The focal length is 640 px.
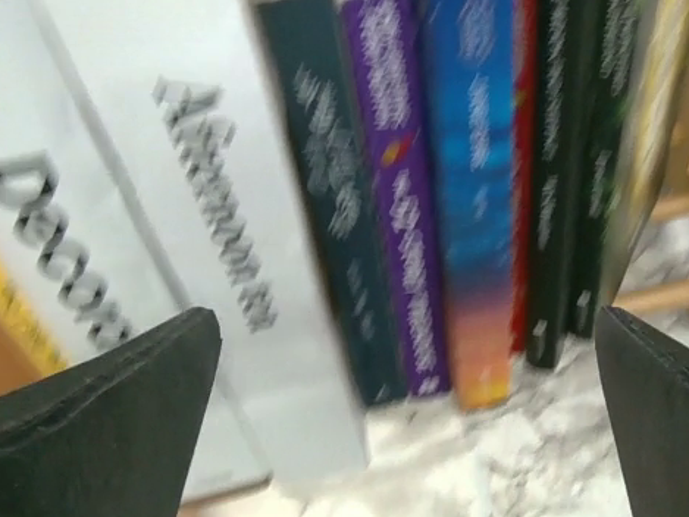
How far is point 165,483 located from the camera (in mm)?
125

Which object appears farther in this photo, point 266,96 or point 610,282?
point 610,282

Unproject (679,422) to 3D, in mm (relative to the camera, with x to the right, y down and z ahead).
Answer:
(53, 26, 94)

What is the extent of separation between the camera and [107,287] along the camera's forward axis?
19.4 cm

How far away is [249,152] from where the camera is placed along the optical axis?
0.572ft

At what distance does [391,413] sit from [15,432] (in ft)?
1.142

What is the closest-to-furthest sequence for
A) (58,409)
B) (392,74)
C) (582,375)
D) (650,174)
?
(58,409) → (392,74) → (650,174) → (582,375)

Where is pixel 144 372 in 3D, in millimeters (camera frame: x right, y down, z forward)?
(-33, 19, 115)

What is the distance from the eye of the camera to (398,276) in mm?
245

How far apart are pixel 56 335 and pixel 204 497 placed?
4.36 inches

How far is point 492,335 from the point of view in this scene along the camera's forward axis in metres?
0.256

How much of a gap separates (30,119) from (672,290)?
12.01 inches

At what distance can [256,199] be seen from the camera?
0.184m

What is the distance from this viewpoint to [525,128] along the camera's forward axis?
0.208 meters

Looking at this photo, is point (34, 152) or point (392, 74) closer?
point (34, 152)

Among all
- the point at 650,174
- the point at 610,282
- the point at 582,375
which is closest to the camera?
the point at 610,282

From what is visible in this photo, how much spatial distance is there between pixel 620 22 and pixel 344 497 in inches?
12.98

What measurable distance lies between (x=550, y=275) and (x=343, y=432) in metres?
0.107

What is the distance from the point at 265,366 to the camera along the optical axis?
23.0 cm

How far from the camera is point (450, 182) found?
203 mm

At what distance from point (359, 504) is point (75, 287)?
0.281 meters

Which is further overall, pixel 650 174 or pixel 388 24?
pixel 650 174

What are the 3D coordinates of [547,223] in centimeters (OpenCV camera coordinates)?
(7.9, -1.3, 24.0)
